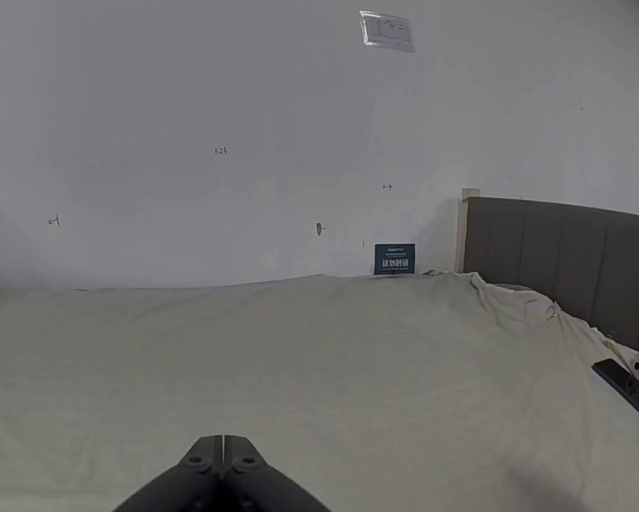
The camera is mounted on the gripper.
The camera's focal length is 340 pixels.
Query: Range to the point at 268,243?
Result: 119.3 cm from the camera.
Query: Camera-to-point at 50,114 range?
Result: It's roughly 90.4 cm from the lens.
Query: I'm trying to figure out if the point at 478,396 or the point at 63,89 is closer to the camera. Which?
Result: That would be the point at 478,396.
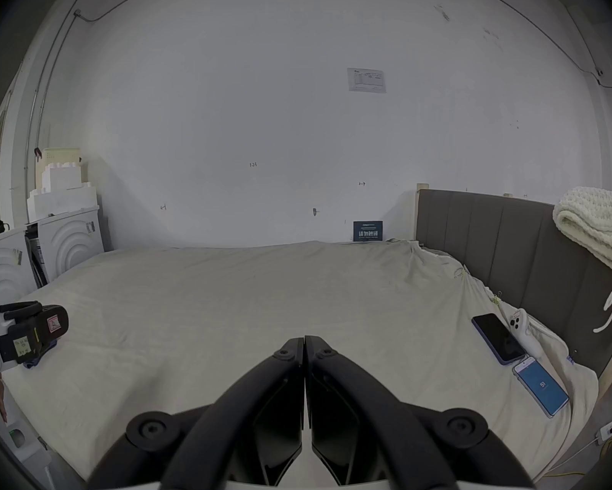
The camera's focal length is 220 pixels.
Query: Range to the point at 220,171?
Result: 115.6 cm from the camera.
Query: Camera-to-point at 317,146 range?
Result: It's roughly 111.4 cm from the lens.
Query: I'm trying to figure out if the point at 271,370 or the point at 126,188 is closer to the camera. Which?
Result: That would be the point at 271,370.
